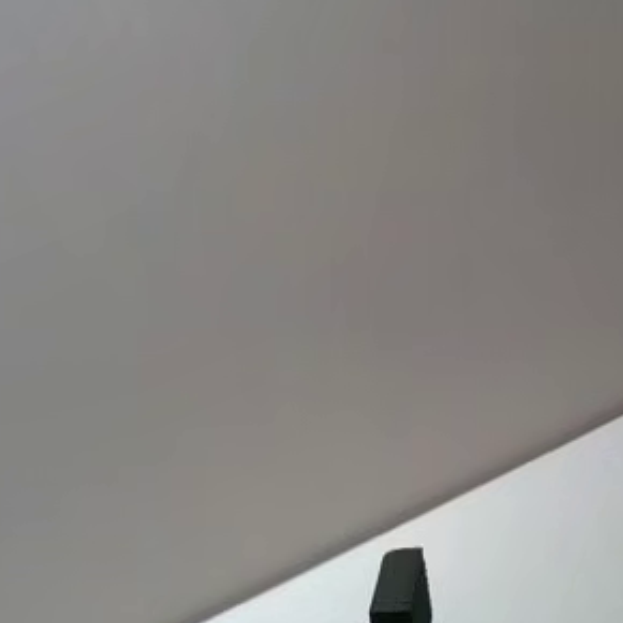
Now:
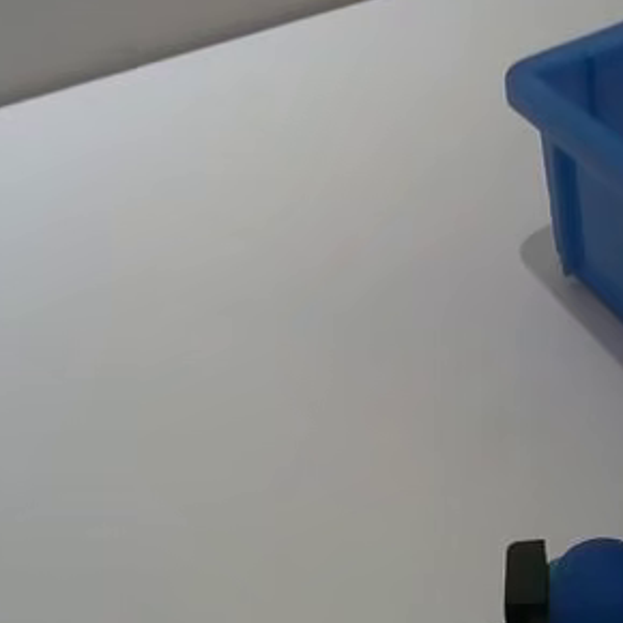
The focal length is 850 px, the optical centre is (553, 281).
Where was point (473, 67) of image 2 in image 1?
[556, 572]
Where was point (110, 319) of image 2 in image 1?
out of view
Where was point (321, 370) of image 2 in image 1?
out of view
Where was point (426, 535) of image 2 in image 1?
out of view
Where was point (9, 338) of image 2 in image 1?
out of view
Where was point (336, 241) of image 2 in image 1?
out of view
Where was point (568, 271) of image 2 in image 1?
out of view
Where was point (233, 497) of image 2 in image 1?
out of view
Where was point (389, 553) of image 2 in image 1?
out of view
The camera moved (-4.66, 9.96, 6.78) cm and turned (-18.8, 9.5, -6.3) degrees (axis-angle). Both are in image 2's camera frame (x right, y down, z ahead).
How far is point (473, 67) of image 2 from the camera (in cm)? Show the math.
Match in image 1: (556, 572)
Lens distortion: small
With the camera's turn undone = (556, 572) rotated by (18.8, -9.5, 6.3) degrees = (401, 275)
Parallax in y = 275 - 67 = 208 px
Pixels from centre = 275 - 281 = -6 px
Depth = (focal length × move down - pixels from centre × move ahead) / parallax = (850 × 9.96 - (-6) × 6.78) / 208 = (8466 - (-40.68)) / 208 = 8506.68 / 208 = 40.9 cm
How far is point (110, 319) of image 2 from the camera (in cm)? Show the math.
Match in image 1: out of view, so can't triangulate
Depth ≈ 27.7 cm
